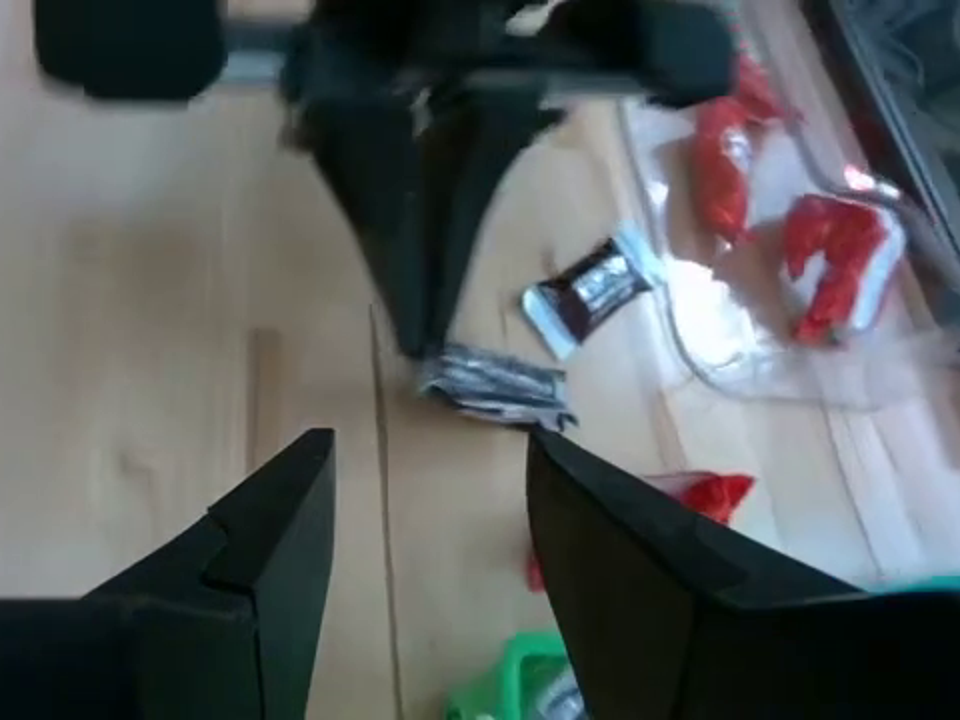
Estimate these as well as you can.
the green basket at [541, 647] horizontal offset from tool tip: 2.5 cm right
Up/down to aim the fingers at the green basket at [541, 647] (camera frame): Down
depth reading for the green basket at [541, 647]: 14.9 cm
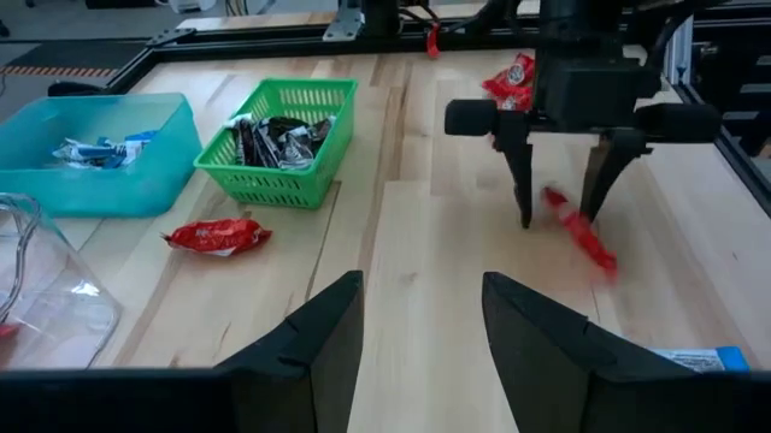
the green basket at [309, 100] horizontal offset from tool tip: 10.0 cm left
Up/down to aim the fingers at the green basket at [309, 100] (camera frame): Up
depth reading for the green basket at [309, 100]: 43.1 cm
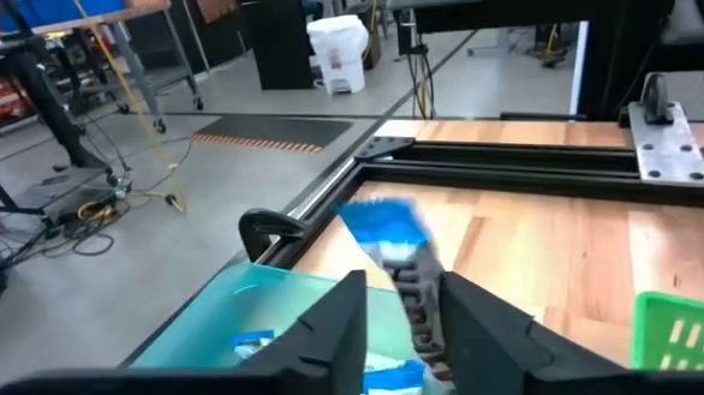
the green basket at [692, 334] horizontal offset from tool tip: 15.7 cm right
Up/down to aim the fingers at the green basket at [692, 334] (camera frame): Down
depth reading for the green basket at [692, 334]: 19.9 cm
